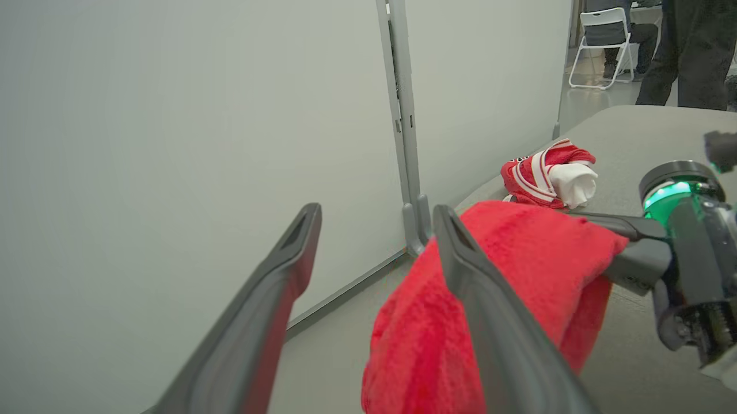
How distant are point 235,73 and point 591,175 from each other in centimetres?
65.3

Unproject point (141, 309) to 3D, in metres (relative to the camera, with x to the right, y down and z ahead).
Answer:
(-0.443, 0.219, 0.526)

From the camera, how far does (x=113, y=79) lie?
1.355ft

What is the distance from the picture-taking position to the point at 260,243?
0.635 m

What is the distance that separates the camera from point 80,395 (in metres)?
0.497

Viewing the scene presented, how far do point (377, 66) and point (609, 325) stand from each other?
2.210ft

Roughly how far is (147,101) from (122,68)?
5.7 centimetres

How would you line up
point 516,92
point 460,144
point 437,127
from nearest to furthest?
point 437,127
point 460,144
point 516,92

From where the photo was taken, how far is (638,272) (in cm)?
13.1

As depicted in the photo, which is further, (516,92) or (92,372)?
(516,92)

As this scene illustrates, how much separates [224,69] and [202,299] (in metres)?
0.471

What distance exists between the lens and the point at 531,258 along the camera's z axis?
129mm

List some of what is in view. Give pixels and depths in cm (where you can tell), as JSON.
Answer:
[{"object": "white folding chair", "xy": [602, 41], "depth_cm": 249.2}, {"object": "cloth", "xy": [517, 270]}]

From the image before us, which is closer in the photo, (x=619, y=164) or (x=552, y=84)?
(x=619, y=164)

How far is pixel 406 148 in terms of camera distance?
82.6 centimetres

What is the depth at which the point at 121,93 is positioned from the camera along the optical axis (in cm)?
42.4

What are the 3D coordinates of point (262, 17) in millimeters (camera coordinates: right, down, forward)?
(-197, -338, 513)

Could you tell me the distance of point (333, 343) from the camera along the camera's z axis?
2.469ft
